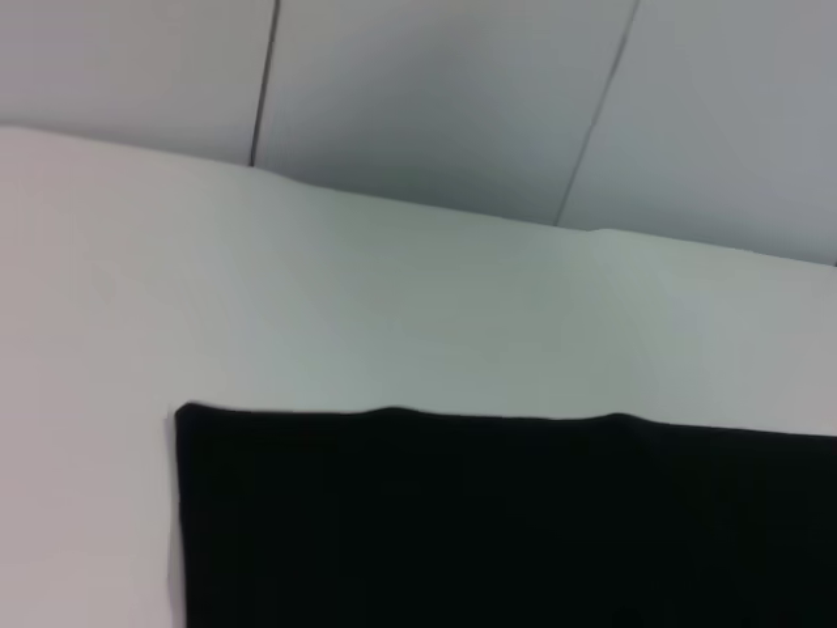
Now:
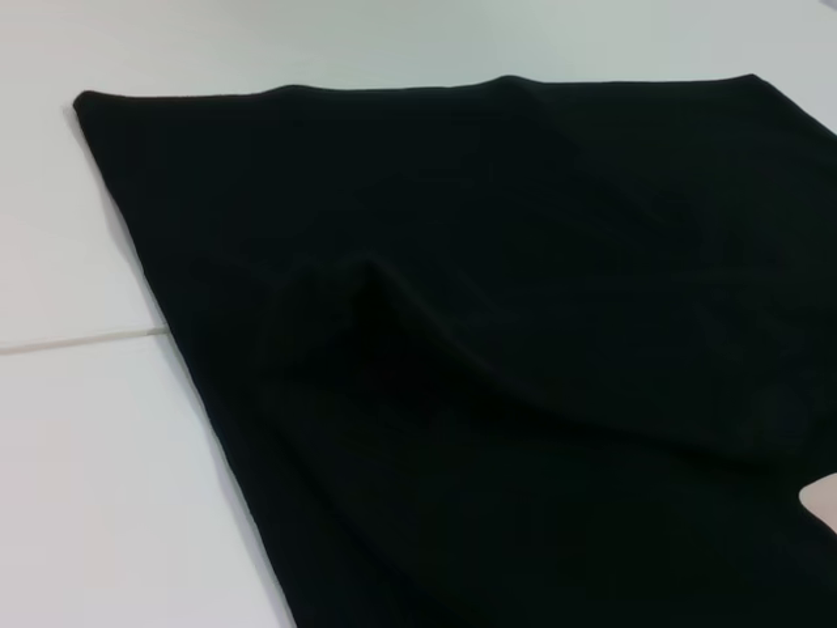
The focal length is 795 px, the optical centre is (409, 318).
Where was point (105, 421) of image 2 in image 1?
out of view
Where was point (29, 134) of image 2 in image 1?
[126, 442]
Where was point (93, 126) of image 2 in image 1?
[188, 441]
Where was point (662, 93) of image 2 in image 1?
[789, 449]
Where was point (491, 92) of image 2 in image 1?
[599, 429]
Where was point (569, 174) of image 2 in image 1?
[676, 551]
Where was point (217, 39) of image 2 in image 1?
[334, 340]
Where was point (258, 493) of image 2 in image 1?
out of view
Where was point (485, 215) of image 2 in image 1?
[575, 600]
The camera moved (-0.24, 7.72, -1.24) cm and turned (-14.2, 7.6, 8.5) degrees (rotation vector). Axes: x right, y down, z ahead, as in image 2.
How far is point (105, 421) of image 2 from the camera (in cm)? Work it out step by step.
Match in image 1: out of view, so can't triangulate
Depth by eye ≈ 26.1 cm
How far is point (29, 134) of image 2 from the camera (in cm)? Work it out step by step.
Match in image 1: (126, 442)
Lens distortion: small
With the camera's turn undone = (126, 442) rotated by (14.2, -7.6, -8.5) degrees = (14, 296)
Disparity in y = 296 - 134 = 162 px
Pixels from centre = 296 - 318 = -22 px
Depth = (focal length × move down - pixels from centre × move ahead) / disparity = (795 × 7.72 - (-22) × (-1.24)) / 162 = (6137.4 - 27.28) / 162 = 6110.12 / 162 = 37.7 cm
